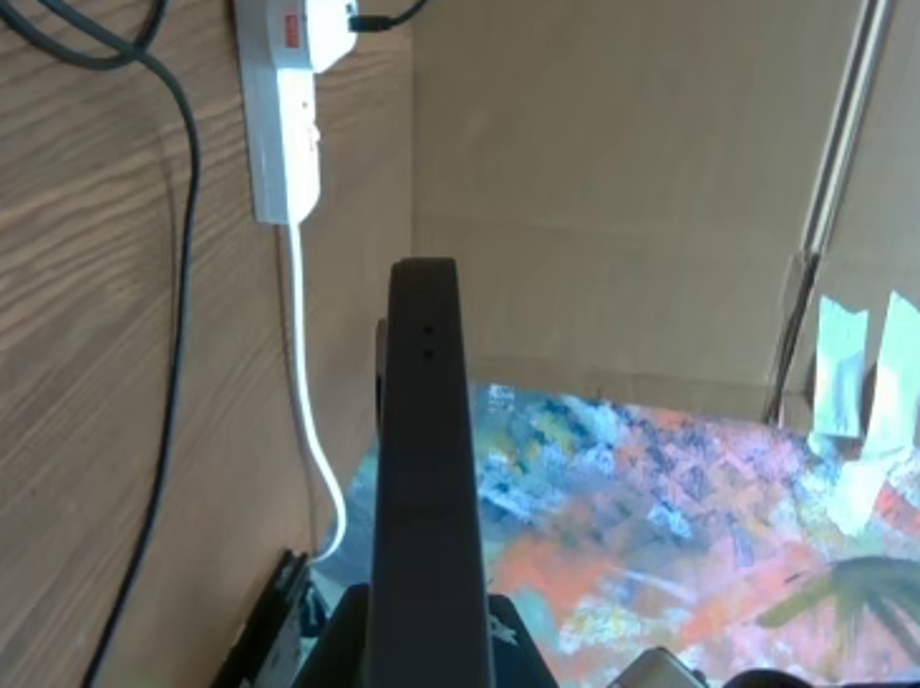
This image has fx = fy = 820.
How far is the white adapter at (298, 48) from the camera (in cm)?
46.8
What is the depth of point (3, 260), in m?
0.31
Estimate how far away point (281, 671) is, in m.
0.59
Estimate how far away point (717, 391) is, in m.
0.94
